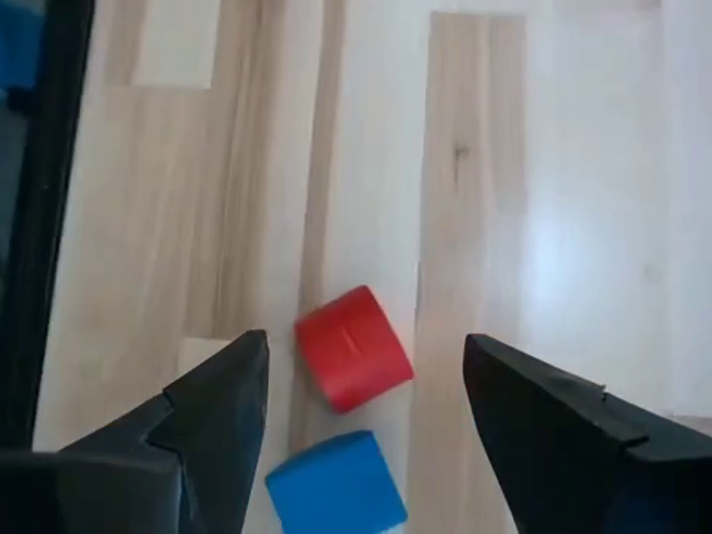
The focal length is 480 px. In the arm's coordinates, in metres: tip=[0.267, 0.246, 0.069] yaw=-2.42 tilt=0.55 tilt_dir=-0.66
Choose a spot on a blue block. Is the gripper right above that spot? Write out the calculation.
Blue block: at (335, 482)
Going straight down, the gripper lands at: (373, 353)
Gap right in the image ≈ -0.012 m
Gap up in the image ≈ -0.041 m
Image right, in the arm's axes = (cos(yaw), sin(yaw)) = (cos(-2.42), sin(-2.42)) = (-0.751, -0.661)
Image up, in the arm's axes = (-sin(yaw), cos(yaw)) = (0.661, -0.751)
Move = gap right × image right + gap up × image up = -0.012 × (-0.751, -0.661) + (-0.041) × (0.661, -0.751) = (-0.018, 0.039) m
New position = tip + move = (0.267, 0.246) + (-0.018, 0.039) = (0.249, 0.285) m
Distance to move = √((-0.018)² + 0.039²) = 0.043 m
Lined up (within 0.02 m)? 0.043 ≥ 0.02, so no
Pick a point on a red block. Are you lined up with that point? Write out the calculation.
Red block: at (353, 346)
Going straight down, the gripper lands at: (373, 353)
Gap right in the image ≈ -0.006 m
Gap up in the image ≈ 0.002 m
Image right, in the arm's axes = (cos(yaw), sin(yaw)) = (cos(-2.42), sin(-2.42)) = (-0.751, -0.661)
Image up, in the arm's axes = (-sin(yaw), cos(yaw)) = (0.661, -0.751)
Move = gap right × image right + gap up × image up = -0.006 × (-0.751, -0.661) + 0.002 × (0.661, -0.751) = (0.006, 0.002) m
New position = tip + move = (0.267, 0.246) + (0.006, 0.002) = (0.273, 0.248) m
Distance to move = √(0.006² + 0.002²) = 0.006 m
Lined up (within 0.02 m)? 0.006 < 0.02, so yes
